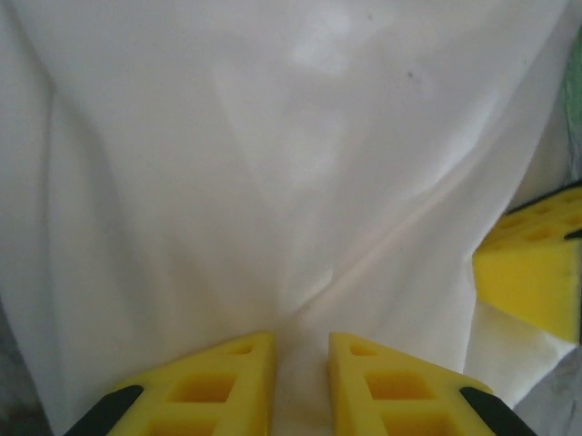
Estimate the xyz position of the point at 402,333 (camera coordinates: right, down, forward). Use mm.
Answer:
(34, 36, 112)

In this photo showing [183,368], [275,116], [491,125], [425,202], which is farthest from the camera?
[491,125]

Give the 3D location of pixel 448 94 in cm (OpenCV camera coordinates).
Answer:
(5.8, -4.8, 13.5)

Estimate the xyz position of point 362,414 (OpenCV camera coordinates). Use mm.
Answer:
(11, 31, 56)

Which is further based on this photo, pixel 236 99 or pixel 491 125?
pixel 491 125

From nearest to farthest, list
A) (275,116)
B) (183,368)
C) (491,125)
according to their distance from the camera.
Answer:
(183,368) → (275,116) → (491,125)

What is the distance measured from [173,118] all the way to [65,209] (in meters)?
0.030

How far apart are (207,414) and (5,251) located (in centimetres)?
5.0

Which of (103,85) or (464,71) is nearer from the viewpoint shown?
(103,85)

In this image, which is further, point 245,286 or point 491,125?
point 491,125

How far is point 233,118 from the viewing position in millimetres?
90

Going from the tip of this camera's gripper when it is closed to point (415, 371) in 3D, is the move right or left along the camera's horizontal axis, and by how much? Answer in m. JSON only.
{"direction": "right", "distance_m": 0.022}

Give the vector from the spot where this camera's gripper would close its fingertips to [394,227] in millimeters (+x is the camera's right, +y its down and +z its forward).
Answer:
(31, -32, 23)

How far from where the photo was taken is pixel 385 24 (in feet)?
0.384

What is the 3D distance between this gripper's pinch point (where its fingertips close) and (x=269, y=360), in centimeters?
1.7

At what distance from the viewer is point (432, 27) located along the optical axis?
0.427 feet

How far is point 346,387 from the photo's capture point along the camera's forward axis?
0.208 feet

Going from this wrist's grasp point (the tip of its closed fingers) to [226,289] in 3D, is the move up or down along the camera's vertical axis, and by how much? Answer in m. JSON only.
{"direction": "up", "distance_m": 0.018}

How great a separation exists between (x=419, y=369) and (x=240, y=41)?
0.088 m

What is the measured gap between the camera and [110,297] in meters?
0.076

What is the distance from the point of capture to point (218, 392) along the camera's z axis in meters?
0.072

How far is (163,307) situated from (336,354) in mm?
40

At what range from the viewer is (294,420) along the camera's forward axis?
0.091 meters

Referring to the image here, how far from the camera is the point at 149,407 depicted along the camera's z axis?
0.058 m

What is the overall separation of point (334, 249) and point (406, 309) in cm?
3.4

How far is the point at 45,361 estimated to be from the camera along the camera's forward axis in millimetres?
71

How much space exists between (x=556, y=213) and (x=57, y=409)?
16.4cm
